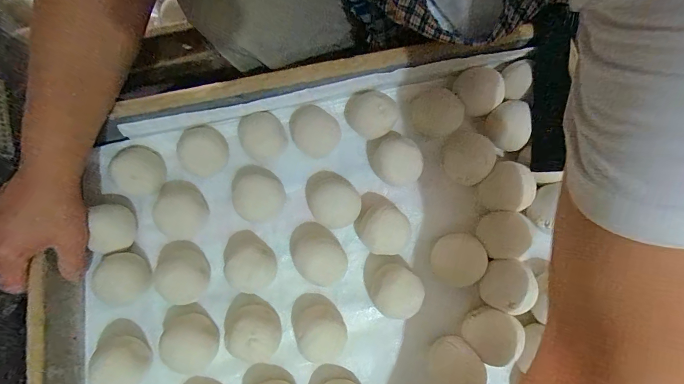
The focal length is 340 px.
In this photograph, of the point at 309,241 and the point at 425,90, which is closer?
the point at 309,241

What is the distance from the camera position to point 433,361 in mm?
350

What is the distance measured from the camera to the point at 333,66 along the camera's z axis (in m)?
0.374

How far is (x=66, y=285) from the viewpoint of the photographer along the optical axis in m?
0.355

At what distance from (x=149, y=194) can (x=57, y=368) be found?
186mm

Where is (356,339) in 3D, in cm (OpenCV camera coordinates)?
(1.5, 15.8, 36.4)

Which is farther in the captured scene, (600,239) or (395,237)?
(395,237)

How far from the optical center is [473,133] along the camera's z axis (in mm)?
387

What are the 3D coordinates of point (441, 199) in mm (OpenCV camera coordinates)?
(115, 9, 390)

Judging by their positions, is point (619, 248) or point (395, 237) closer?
point (619, 248)

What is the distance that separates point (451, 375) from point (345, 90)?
323 millimetres

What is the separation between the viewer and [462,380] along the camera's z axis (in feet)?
1.099

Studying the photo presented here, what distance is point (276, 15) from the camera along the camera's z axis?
1.239 feet

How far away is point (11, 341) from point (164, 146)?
0.242 m

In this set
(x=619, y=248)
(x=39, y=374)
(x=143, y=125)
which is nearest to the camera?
(x=619, y=248)

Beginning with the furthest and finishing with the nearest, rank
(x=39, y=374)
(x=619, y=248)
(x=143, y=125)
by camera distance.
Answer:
(x=143, y=125), (x=39, y=374), (x=619, y=248)

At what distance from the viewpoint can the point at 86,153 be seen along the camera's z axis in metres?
0.353

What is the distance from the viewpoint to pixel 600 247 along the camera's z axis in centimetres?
20.1

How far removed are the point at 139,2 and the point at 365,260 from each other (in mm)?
344

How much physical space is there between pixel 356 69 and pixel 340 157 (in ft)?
0.336

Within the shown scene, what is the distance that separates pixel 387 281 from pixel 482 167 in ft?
0.551

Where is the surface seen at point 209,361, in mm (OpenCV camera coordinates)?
(-139, 178, 356)

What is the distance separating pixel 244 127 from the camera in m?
0.395
